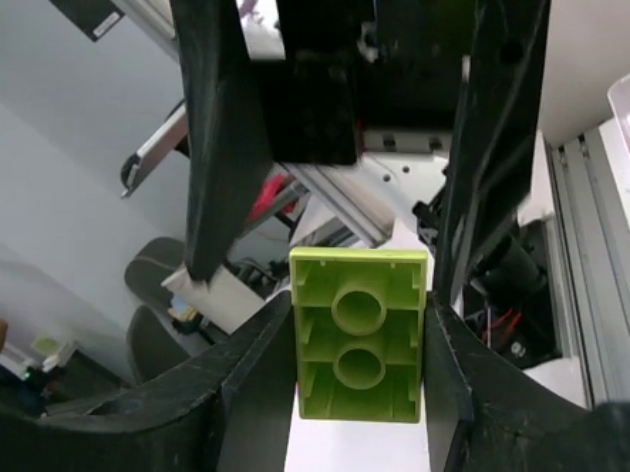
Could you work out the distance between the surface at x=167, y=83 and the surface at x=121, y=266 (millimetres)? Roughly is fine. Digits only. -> 928
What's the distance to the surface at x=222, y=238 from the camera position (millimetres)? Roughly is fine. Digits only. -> 202
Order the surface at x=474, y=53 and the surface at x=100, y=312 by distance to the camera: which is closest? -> surface at x=474, y=53
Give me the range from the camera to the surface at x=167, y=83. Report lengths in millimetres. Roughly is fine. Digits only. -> 2429
